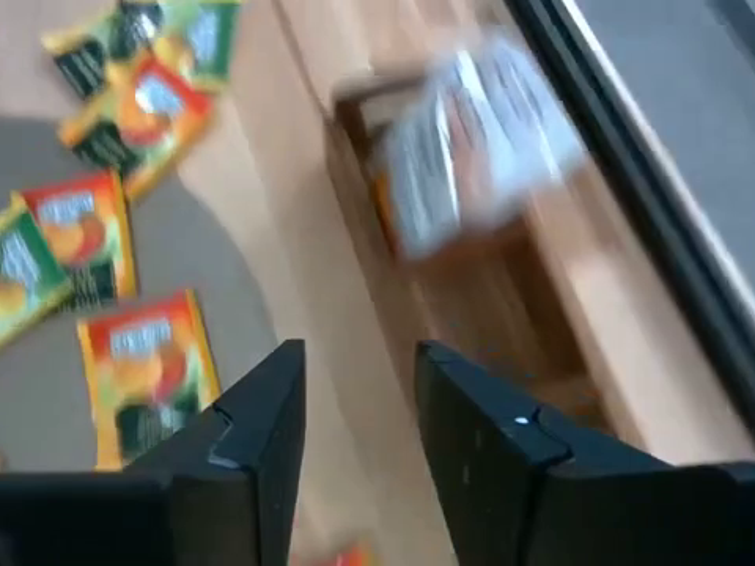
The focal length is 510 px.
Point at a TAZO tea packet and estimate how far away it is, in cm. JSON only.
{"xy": [147, 360], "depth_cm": 26.4}
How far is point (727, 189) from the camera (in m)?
1.14
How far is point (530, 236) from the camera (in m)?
0.23
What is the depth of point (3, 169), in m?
0.30
